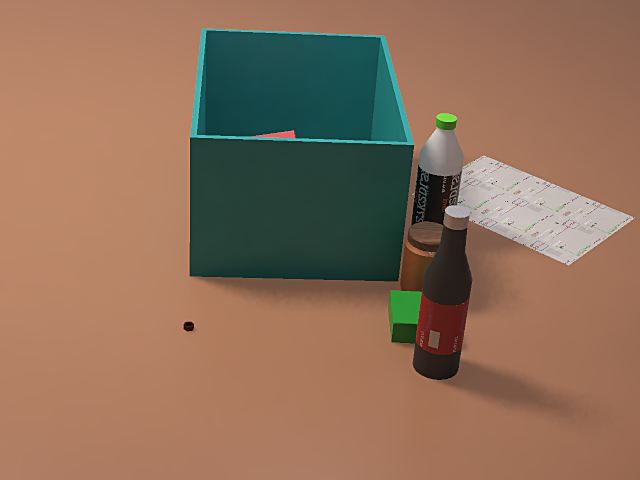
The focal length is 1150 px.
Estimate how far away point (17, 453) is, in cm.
130.3
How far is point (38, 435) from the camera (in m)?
1.331
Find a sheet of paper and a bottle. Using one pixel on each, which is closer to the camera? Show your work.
Sheet of paper: pixel (535, 210), depth ≈ 186.6 cm
Bottle: pixel (444, 301), depth ≈ 140.6 cm
Comparison: 140.6 < 186.6
Closer: bottle
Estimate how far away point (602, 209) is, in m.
1.883
